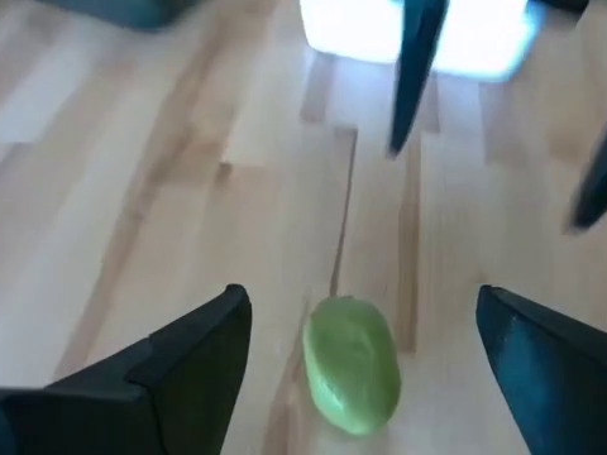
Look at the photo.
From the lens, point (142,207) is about 0.259 meters away.
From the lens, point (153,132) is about 0.296 meters away.
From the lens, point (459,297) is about 0.217 meters away.
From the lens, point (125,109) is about 0.309 meters away.
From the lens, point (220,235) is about 0.246 meters away.
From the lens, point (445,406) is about 0.188 meters away.
